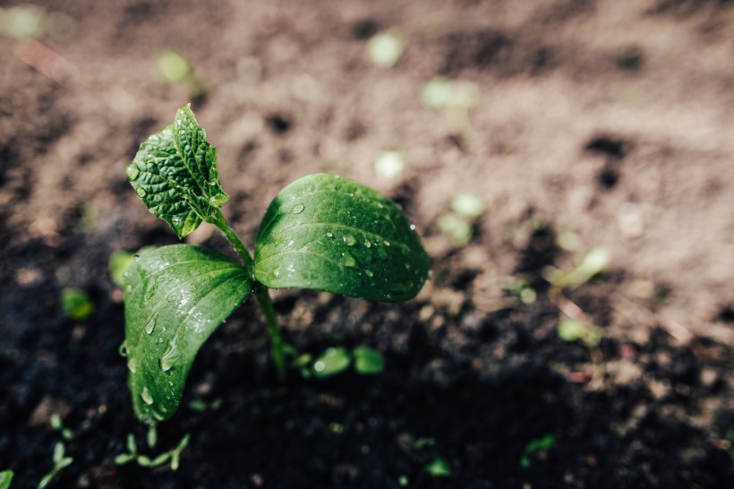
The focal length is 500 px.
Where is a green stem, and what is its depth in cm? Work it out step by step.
Location: (257, 293)
Endpoints: (217, 209), (284, 379)
Apparent size = sqrt((284 - 217)^2 + (379 - 209)^2) = 183 px
Real size ≈ 5.0 cm
Distance = focal length * real size / apparent size = 500 * 5.0 / 183 = 13.7 cm
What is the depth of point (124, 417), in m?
0.163
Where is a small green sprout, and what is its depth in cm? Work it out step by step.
Location: (217, 283)
Endpoints: (126, 294), (403, 213)
Apparent size = sqrt((403 - 126)^2 + (294 - 213)^2) = 289 px
Real size ≈ 6.9 cm
Distance = focal length * real size / apparent size = 500 * 6.9 / 289 = 11.9 cm
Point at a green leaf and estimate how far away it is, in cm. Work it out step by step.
Location: (339, 242)
Endpoints: (262, 224), (429, 263)
Apparent size = sqrt((429 - 262)^2 + (263 - 224)^2) = 171 px
Real size ≈ 4.1 cm
Distance = focal length * real size / apparent size = 500 * 4.1 / 171 = 12.0 cm
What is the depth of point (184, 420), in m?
0.163
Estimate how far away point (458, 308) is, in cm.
19.3
